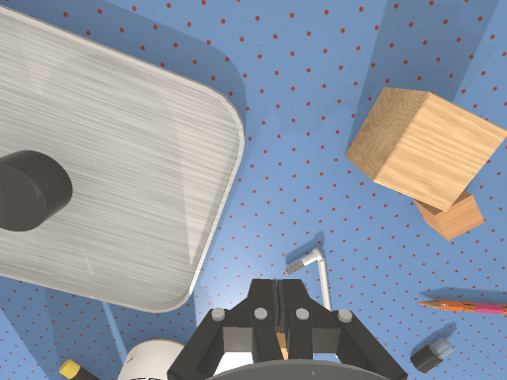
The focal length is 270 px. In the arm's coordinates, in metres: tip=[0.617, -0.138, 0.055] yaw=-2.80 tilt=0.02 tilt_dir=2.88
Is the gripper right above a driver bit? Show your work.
Driver bit: pixel (324, 284)
Spot straight below the gripper: (266, 208)
Offset right in the image ≈ 0.047 m
Offset up in the image ≈ -0.065 m
Image right, in the arm's axes = (cos(yaw), sin(yaw)) = (cos(-2.80), sin(-2.80)) = (-0.942, -0.335)
Image up, in the arm's axes = (-sin(yaw), cos(yaw)) = (0.335, -0.942)
Move = offset right · image right + offset up · image up = 0.047 · (-0.942, -0.335) + (-0.065) · (0.335, -0.942) = (-0.066, 0.045) m
Goal = tip + move = (0.617, -0.138) + (-0.066, 0.045) = (0.551, -0.093) m
Distance to move = √((-0.066)² + 0.045²) = 0.080 m
Lined up (within 0.02 m)? 0.080 ≥ 0.02, so no
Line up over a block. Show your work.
Block: pixel (454, 218)
Spot straight below the gripper: (266, 208)
Offset right in the image ≈ 0.114 m
Offset up in the image ≈ 0.007 m (measured parallel to the ground, though from here the point appears below the landing spot)
Image right, in the arm's axes = (cos(yaw), sin(yaw)) = (cos(-2.80), sin(-2.80)) = (-0.942, -0.335)
Image up, in the arm's axes = (-sin(yaw), cos(yaw)) = (0.335, -0.942)
Move = offset right · image right + offset up · image up = 0.114 · (-0.942, -0.335) + 0.007 · (0.335, -0.942) = (-0.105, -0.045) m
Goal = tip + move = (0.617, -0.138) + (-0.105, -0.045) = (0.512, -0.183) m
Distance to move = √((-0.105)² + (-0.045)²) = 0.114 m
Lined up already (within 0.02 m)? 0.114 ≥ 0.02, so no
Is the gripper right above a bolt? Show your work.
Bolt: pixel (304, 261)
Spot straight below the gripper: (266, 208)
Offset right in the image ≈ 0.029 m
Offset up in the image ≈ -0.040 m
Image right, in the arm's axes = (cos(yaw), sin(yaw)) = (cos(-2.80), sin(-2.80)) = (-0.942, -0.335)
Image up, in the arm's axes = (-sin(yaw), cos(yaw)) = (0.335, -0.942)
Move = offset right · image right + offset up · image up = 0.029 · (-0.942, -0.335) + (-0.040) · (0.335, -0.942) = (-0.041, 0.028) m
Goal = tip + move = (0.617, -0.138) + (-0.041, 0.028) = (0.576, -0.110) m
Distance to move = √((-0.041)² + 0.028²) = 0.050 m
Lined up (within 0.02 m)? 0.050 ≥ 0.02, so no
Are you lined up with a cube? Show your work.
Cube: pixel (423, 145)
Spot straight below the gripper: (266, 208)
Offset right in the image ≈ 0.068 m
Offset up in the image ≈ 0.057 m
Image right, in the arm's axes = (cos(yaw), sin(yaw)) = (cos(-2.80), sin(-2.80)) = (-0.942, -0.335)
Image up, in the arm's axes = (-sin(yaw), cos(yaw)) = (0.335, -0.942)
Move = offset right · image right + offset up · image up = 0.068 · (-0.942, -0.335) + 0.057 · (0.335, -0.942) = (-0.045, -0.076) m
Goal = tip + move = (0.617, -0.138) + (-0.045, -0.076) = (0.572, -0.214) m
Distance to move = √((-0.045)² + (-0.076)²) = 0.088 m
Lined up (within 0.02 m)? 0.088 ≥ 0.02, so no
